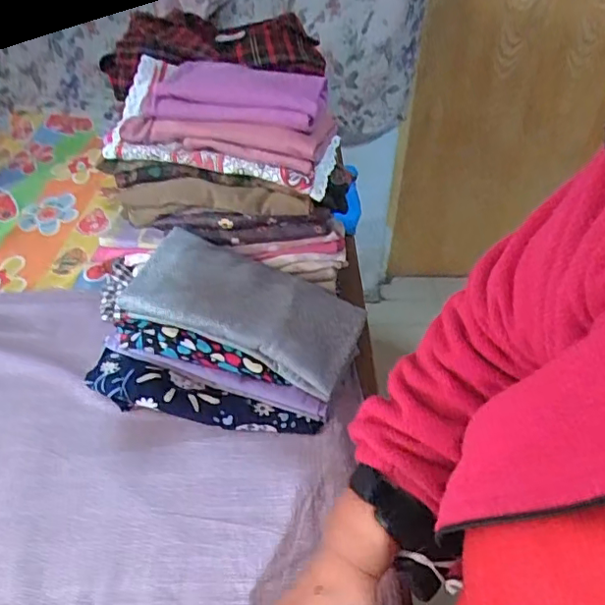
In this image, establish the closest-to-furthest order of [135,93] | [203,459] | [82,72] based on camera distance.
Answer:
[203,459] < [135,93] < [82,72]

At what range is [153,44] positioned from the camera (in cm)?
103.9

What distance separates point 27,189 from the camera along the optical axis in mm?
1267

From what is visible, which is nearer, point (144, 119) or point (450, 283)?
point (144, 119)

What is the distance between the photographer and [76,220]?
1118 millimetres

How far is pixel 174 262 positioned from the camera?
79.3cm

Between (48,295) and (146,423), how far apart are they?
0.351 meters

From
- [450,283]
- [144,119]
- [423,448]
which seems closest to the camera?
[423,448]

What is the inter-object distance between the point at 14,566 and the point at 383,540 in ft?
1.284

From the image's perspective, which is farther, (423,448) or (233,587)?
(233,587)

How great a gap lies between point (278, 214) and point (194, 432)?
0.326 m

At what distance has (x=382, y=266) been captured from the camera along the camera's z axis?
1.927 meters

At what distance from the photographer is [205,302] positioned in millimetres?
738

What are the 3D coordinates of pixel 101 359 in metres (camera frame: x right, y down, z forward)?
(-0.267, 0.076, 0.767)

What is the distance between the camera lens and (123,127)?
0.863 meters

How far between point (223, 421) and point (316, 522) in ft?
0.562

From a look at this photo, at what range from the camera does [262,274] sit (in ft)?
2.659

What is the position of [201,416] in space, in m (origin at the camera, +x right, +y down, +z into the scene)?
(-0.125, 0.142, 0.716)

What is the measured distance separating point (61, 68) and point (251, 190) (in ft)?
3.861

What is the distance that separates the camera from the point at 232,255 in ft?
2.733

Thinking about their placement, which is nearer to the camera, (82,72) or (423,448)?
(423,448)

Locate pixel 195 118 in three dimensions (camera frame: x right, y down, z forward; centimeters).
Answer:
(-15.0, -25.8, 81.0)

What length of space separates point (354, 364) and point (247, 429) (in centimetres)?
16.7
